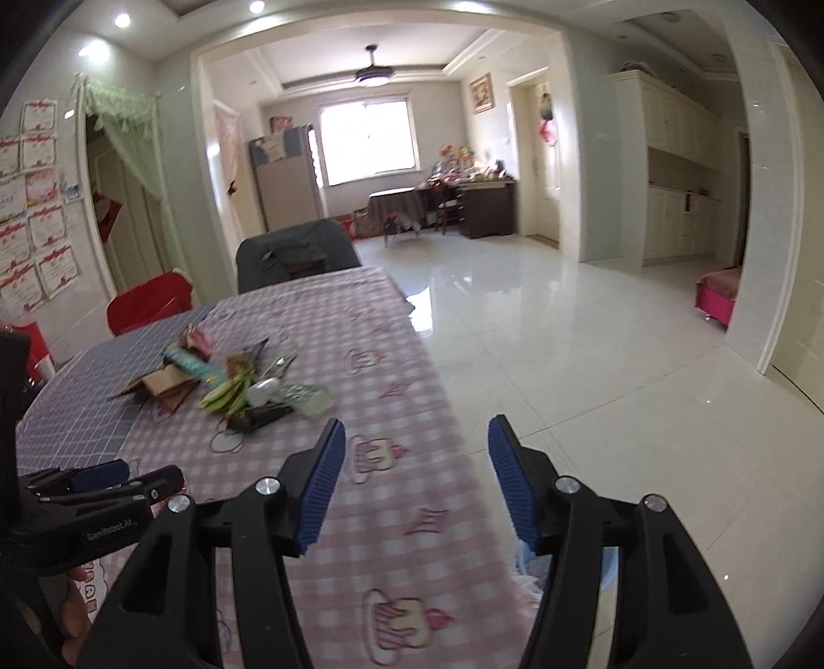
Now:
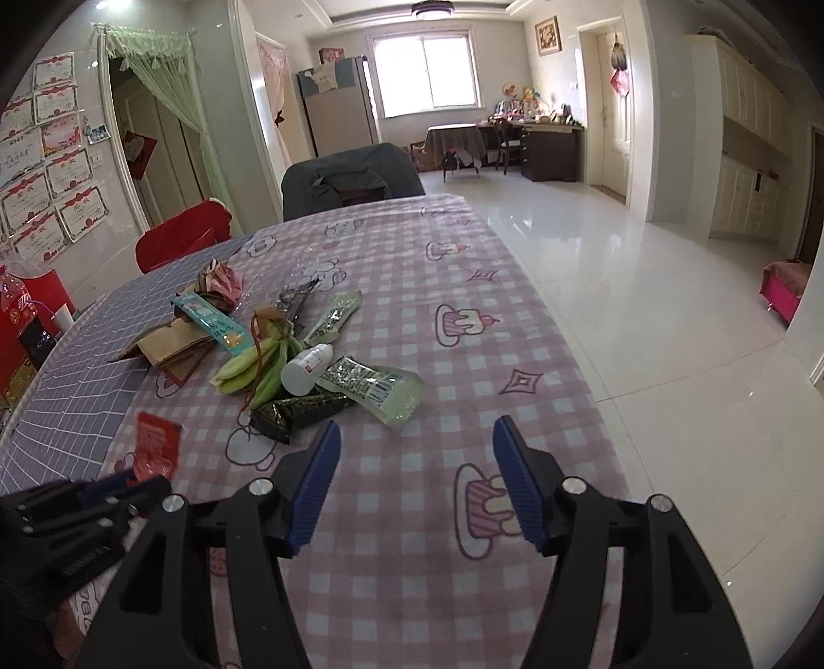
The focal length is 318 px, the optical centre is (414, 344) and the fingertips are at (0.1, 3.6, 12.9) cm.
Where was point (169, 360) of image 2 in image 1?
[165, 393]
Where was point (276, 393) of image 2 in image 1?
[243, 405]
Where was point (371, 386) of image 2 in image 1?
[301, 395]
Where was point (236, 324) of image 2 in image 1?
[213, 368]
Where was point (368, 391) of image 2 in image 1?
[300, 398]
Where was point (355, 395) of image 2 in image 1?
[292, 402]
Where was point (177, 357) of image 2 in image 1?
[170, 392]
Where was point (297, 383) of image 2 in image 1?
[257, 398]
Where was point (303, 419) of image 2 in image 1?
[262, 420]
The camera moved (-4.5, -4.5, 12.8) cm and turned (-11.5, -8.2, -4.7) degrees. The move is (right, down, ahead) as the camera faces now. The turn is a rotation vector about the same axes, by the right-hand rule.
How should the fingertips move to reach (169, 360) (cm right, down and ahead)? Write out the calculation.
Same point in image 1: (165, 393)
Lens distortion: too large to triangulate
Estimated depth ≈ 23.2 cm
Right of the camera ≈ -23.0 cm
Down from the camera ≈ 1.5 cm
From the fingertips = (right, down, depth) - fingertips = (-23.0, 1.5, 23.2) - (0.1, 3.6, 12.9) = (-23.1, -2.1, 10.3) cm
Is that point where the fingertips would close? no
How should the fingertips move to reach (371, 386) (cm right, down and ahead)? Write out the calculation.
Same point in image 1: (301, 395)
Lens distortion: small
Corrected for the turn = (301, 395) rotated by (11.5, 8.2, 4.7) degrees = (350, 323)
Shift in y = 323 - 386 = -63 px
Pixels from centre = 323 - 344 = -21 px
Depth = (focal length · move down - pixels from centre · move ahead) / shift = (318 · (-4.5) - (-21) · 12.8) / (-63) = (-1431 - (-268.8)) / (-63) = -1162.2 / (-63) = 18.4 cm
Right of the camera = (x - centre x) · depth / focal length = (371 - 414) · 18.4 / 318 = -2.5 cm
Down from the camera = (y - centre y) · depth / focal length = (386 - 344) · 18.4 / 318 = 2.4 cm
From the fingertips = (right, down, depth) - fingertips = (-2.5, 2.4, 18.4) - (0.1, 3.6, 12.9) = (-2.6, -1.2, 5.5) cm
Is that point where the fingertips would close? no
